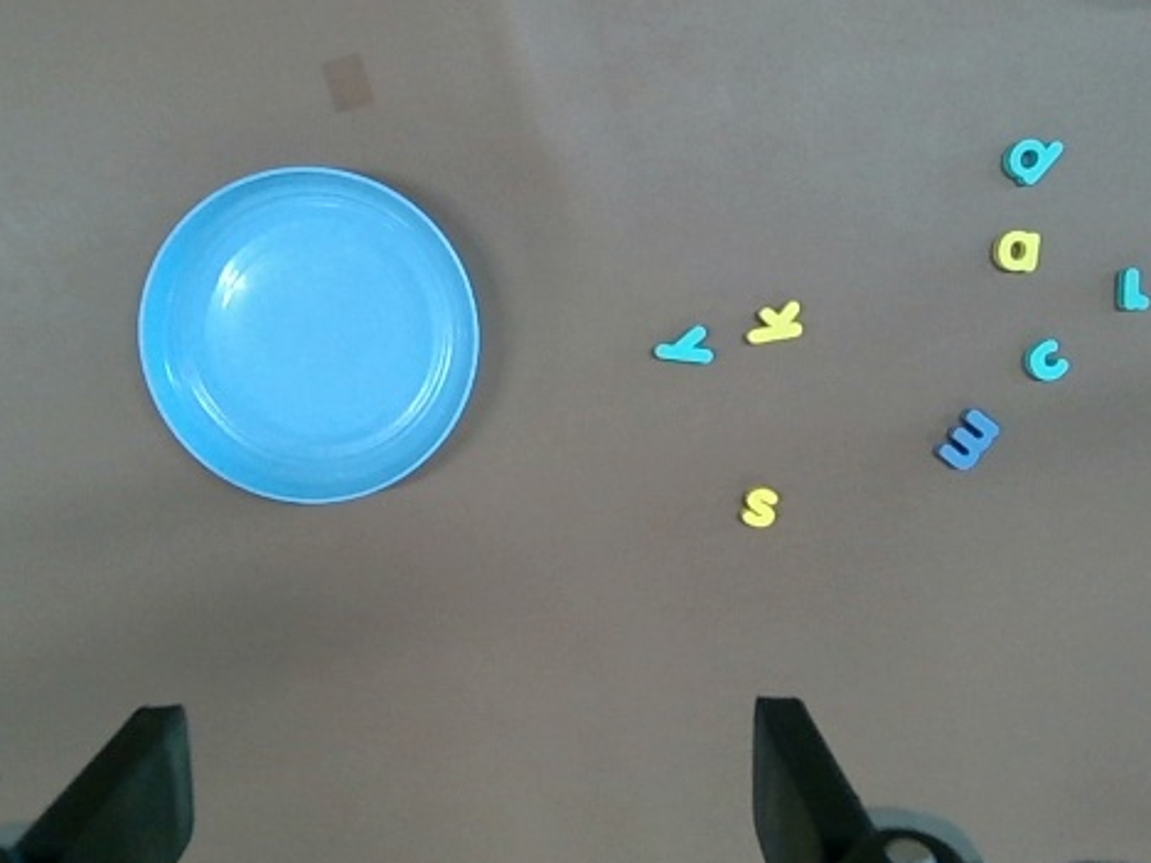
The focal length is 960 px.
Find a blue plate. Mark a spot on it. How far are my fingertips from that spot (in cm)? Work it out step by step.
Where the fingertips would meet: at (476, 720), depth ≈ 16.4 cm
Blue plate: at (308, 306), depth ≈ 57.6 cm
Ahead = object depth − fingertip depth = 57.6 − 16.4 = 41.2 cm
Right of the fingertips ≈ -12.7 cm
Down from the fingertips ≈ -9.5 cm
Total distance = √(ahead² + right² + down²) = √(41.2² + (-12.7)² + (-9.5)²) = 44.1 cm
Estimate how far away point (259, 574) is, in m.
0.600
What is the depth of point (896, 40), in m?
0.572
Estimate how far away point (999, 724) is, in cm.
62.9
